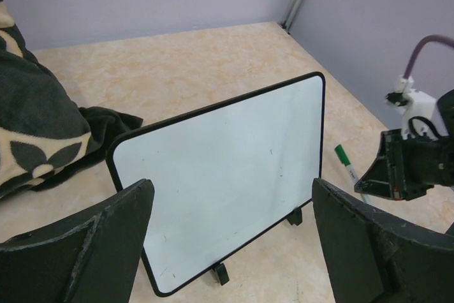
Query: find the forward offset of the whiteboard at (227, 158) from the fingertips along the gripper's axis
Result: 11.6 centimeters
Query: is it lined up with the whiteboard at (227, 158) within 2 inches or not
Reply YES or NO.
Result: NO
